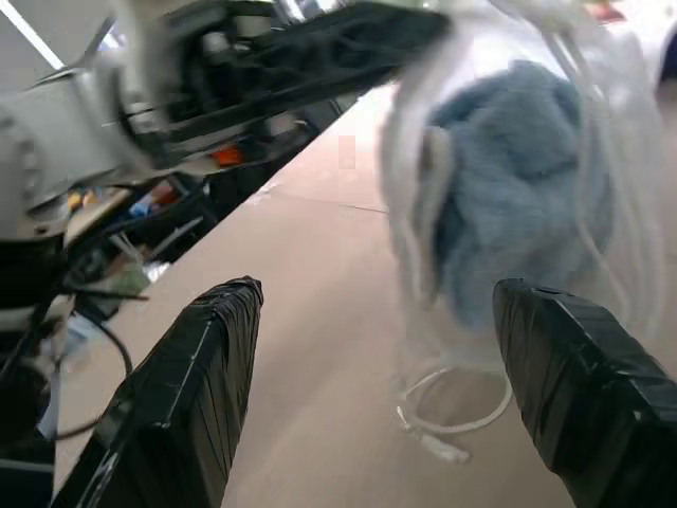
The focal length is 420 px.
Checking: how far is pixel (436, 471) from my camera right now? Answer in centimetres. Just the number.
20.7
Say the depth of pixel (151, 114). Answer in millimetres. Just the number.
167
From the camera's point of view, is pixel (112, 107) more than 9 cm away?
yes
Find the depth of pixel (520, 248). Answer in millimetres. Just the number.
146
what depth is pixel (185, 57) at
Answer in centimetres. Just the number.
15.0
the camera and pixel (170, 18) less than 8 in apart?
yes
